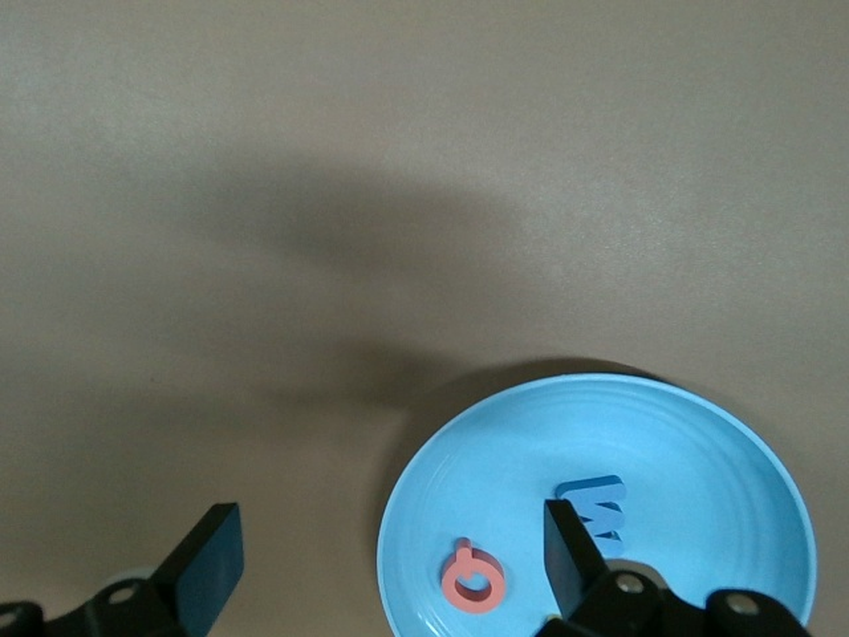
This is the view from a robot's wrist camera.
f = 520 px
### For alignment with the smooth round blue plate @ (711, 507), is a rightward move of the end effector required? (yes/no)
Yes.

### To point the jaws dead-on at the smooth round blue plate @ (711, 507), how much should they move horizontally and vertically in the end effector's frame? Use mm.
Right by 148 mm; down by 39 mm.

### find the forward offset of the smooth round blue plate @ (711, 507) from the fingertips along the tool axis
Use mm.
74 mm.

